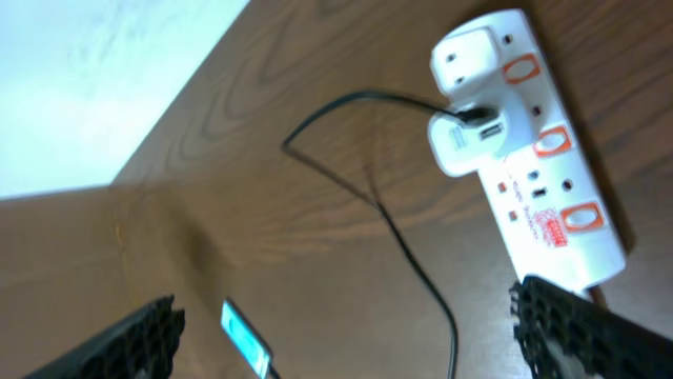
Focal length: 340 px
Check whether the white power strip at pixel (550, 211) lies right of the TCP.
yes
How much reach is still needed along the approach axis to get level with the white power strip (millimeters)?
136 mm
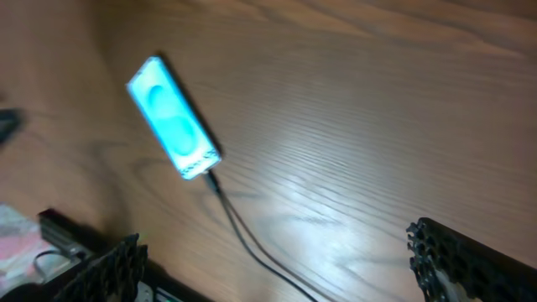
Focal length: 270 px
Check whether the phone at pixel (157, 91) lies right of the TCP.
no
How much reach is still needed along the approach axis to get level with the phone at pixel (157, 91) (millimeters)?
250 mm
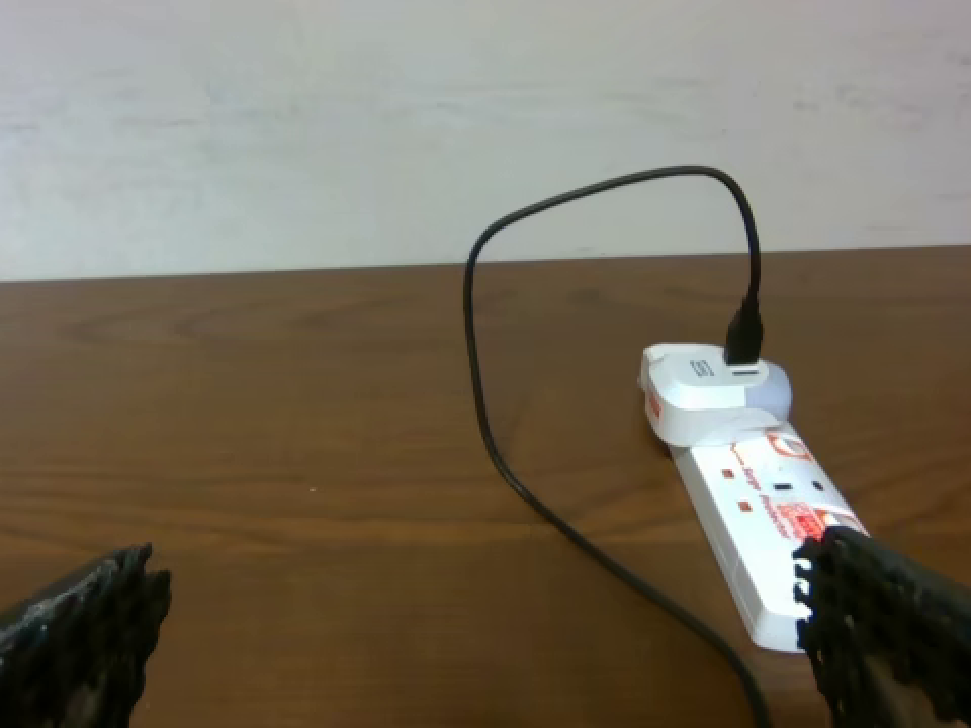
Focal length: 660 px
Check whether the white power strip at pixel (763, 494) lies right of the TCP.
yes
How much reach is still needed along the approach axis to get level with the white power strip at pixel (763, 494) (millimeters)?
174 mm
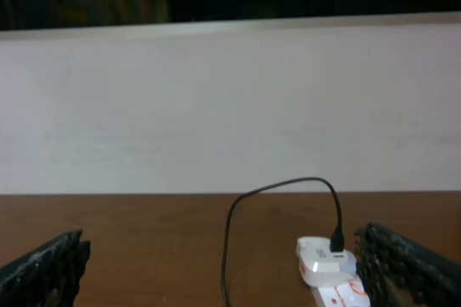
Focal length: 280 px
Check whether the white adapter at pixel (325, 267) lies right of the TCP.
yes
How much reach is still needed along the approach axis to get level with the white adapter at pixel (325, 267) (millimeters)?
183 mm
